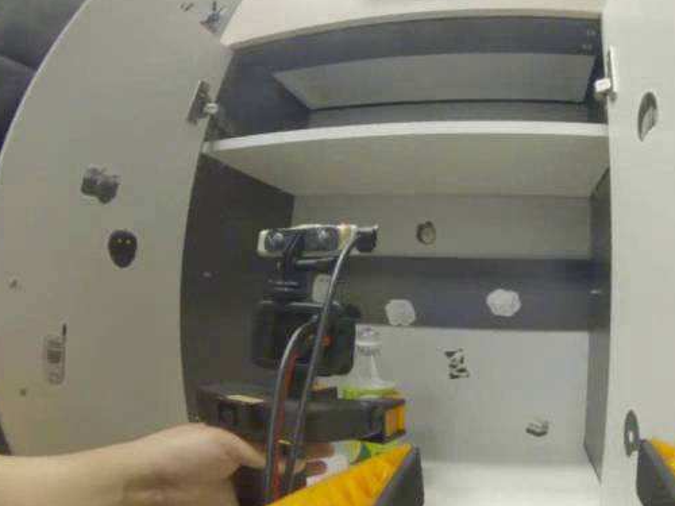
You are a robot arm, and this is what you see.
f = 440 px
> What's the camera depth reading for the bottle (cm)?
50.5 centimetres.
> The spot at x=393, y=57 further away than the spot at x=166, y=387? Answer yes or no.
Yes.
